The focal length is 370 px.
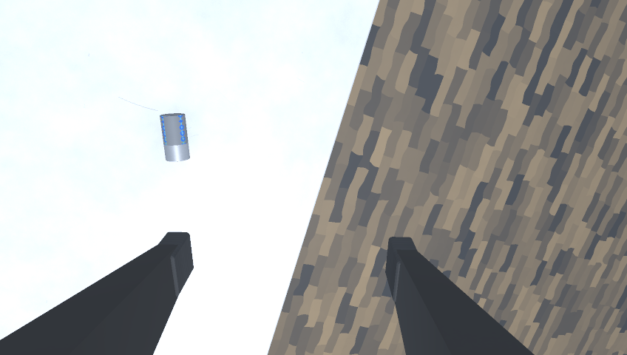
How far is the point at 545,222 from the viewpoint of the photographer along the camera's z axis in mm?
1594

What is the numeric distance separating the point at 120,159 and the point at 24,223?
4.93 inches

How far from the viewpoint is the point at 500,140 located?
1421mm

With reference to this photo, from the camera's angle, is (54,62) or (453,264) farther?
(453,264)

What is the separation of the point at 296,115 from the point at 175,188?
170 mm

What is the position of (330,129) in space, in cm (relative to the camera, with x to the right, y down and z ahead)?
(2.1, -6.1, 46.0)

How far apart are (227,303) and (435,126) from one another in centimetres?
107.6

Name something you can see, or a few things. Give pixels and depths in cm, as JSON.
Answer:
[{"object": "battery", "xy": [174, 137], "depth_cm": 39.4}]

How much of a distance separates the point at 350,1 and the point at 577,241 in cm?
177.8

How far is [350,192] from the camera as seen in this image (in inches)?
52.23

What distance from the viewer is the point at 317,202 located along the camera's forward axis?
4.282 ft

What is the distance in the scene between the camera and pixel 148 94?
0.400 metres

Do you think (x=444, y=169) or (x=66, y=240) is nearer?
(x=66, y=240)

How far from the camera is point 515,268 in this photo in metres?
1.625

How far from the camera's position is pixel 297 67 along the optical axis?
43.1 centimetres

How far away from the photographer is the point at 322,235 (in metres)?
1.346

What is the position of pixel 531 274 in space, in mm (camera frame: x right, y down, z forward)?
(990, 441, 1659)

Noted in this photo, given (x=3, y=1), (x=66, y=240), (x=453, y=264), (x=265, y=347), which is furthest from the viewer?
(x=453, y=264)
